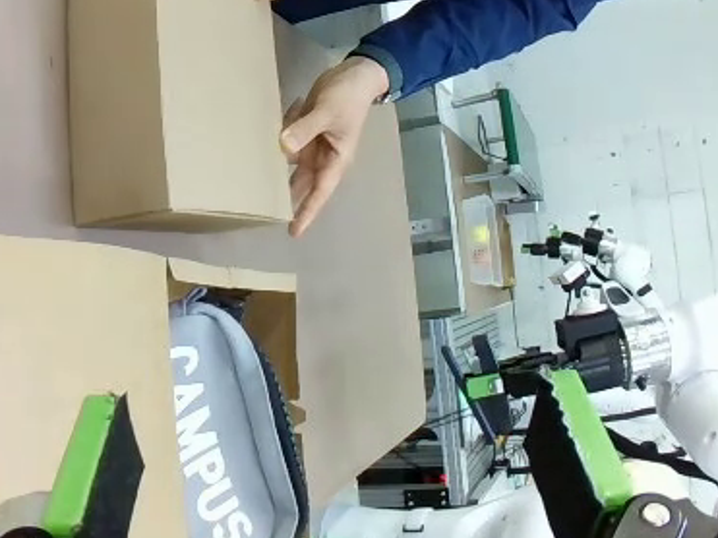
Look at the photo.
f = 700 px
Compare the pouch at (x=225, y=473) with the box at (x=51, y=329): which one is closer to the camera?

the box

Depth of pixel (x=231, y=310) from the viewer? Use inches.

21.1 in

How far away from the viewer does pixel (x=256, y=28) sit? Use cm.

56.2 cm

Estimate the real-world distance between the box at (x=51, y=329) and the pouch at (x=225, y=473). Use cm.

21.0 cm

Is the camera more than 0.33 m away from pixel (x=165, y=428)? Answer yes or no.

yes

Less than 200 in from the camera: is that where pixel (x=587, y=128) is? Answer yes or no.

yes

